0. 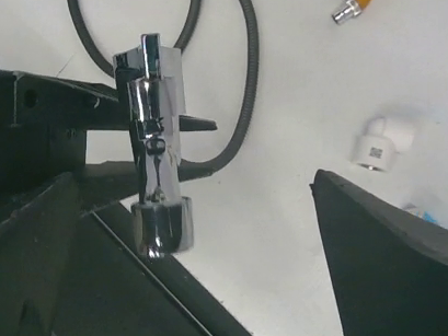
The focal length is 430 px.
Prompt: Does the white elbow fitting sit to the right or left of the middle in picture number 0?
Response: right

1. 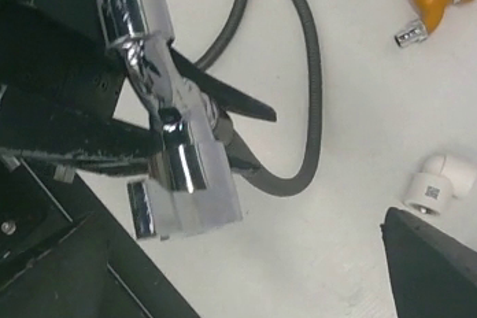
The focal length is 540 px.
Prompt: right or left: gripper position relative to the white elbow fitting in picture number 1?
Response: left

